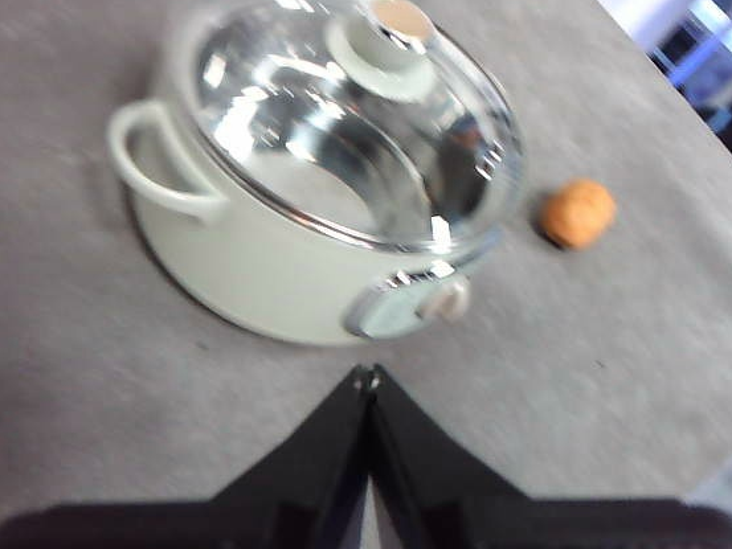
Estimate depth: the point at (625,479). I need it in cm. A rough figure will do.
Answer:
It's 48 centimetres away.
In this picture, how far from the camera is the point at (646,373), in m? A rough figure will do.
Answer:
Looks like 0.56 metres.
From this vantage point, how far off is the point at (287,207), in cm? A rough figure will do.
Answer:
I'd say 31 centimetres.
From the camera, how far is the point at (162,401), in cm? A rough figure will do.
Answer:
Estimated at 37 centimetres.
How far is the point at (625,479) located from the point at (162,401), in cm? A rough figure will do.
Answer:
Roughly 36 centimetres.
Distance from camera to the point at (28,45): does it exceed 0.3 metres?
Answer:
Yes
